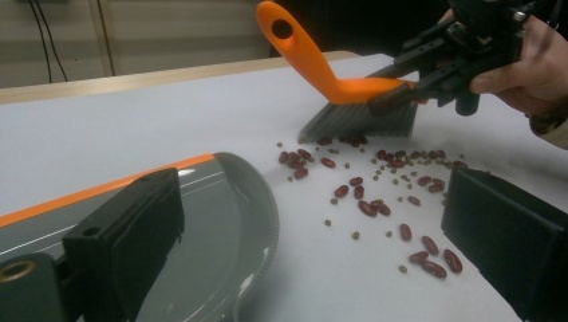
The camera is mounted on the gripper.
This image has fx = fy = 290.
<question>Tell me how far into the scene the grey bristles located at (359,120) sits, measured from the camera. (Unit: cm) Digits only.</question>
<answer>31.9</answer>
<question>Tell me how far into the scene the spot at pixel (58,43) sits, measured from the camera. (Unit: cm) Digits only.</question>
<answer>111.9</answer>
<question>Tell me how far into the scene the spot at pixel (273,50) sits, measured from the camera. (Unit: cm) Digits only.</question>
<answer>170.5</answer>
